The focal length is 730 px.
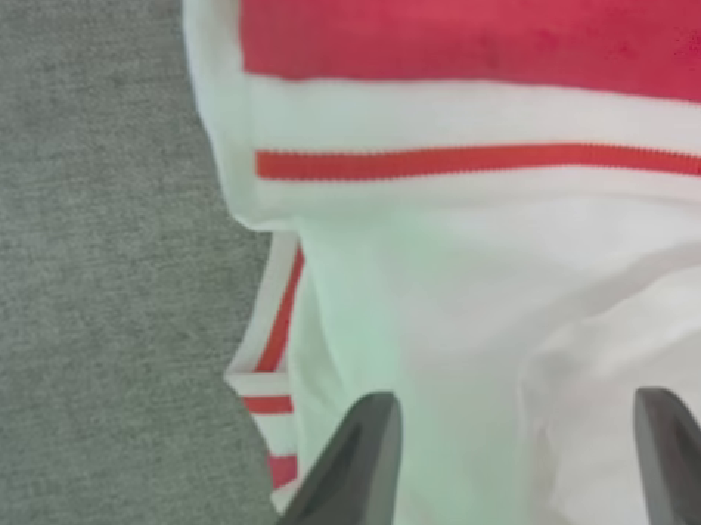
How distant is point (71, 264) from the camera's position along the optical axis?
157mm

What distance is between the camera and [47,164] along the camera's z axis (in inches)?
6.23

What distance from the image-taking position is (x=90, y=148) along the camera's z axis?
0.157 m

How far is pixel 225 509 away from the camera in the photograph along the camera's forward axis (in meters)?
0.153

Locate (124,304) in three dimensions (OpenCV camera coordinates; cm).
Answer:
(-4.3, 0.8, 15.5)

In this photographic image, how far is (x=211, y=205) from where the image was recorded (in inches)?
6.08

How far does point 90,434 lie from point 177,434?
0.016 m

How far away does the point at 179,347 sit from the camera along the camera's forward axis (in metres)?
0.154

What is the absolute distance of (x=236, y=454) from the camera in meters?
0.153

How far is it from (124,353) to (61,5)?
0.070 metres

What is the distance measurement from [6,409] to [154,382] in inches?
1.10

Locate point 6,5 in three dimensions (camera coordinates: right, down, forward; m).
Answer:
(-0.066, -0.051, 0.162)

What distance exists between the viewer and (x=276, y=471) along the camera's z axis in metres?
0.151

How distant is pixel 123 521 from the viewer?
6.11 inches

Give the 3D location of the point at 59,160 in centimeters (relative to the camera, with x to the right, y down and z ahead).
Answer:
(-5.5, -2.0, 15.8)
